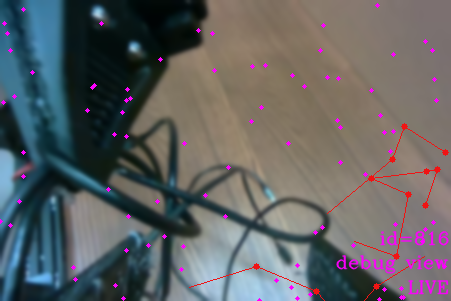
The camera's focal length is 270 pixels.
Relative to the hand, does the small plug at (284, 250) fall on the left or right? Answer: right
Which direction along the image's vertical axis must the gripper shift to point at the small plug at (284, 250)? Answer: down
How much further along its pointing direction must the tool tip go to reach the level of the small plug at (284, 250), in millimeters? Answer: 285 millimetres
